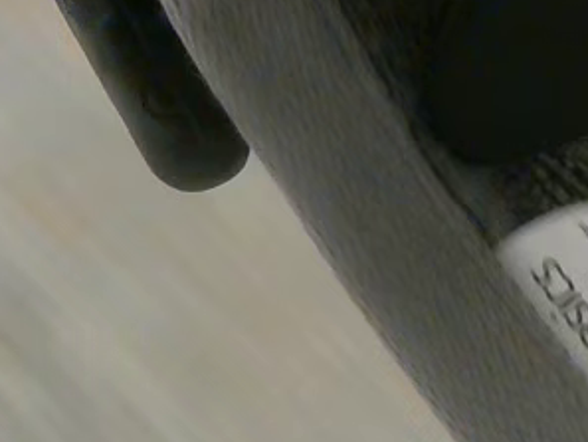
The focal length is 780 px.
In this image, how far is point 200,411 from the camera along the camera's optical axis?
54.4 centimetres

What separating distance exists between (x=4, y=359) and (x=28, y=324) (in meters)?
0.03

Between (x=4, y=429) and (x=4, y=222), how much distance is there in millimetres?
135

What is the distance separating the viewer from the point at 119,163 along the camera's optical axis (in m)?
0.53

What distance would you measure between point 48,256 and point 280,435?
19.5 cm

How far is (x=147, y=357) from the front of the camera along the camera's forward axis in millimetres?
542

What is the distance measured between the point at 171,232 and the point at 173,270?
2.5cm

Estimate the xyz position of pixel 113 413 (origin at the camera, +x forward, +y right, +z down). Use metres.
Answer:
(0.544, -0.117, 0.127)

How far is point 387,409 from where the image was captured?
54.3 centimetres

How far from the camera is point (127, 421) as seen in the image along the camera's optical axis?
545 mm

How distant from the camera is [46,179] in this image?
535 millimetres

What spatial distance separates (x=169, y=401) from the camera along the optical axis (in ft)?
1.78

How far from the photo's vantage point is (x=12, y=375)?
0.54m

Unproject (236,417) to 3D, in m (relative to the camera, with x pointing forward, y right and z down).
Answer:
(0.544, -0.037, 0.132)

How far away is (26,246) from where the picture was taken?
0.54 metres

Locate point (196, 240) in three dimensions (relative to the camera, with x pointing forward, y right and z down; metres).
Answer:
(0.537, -0.063, 0.013)
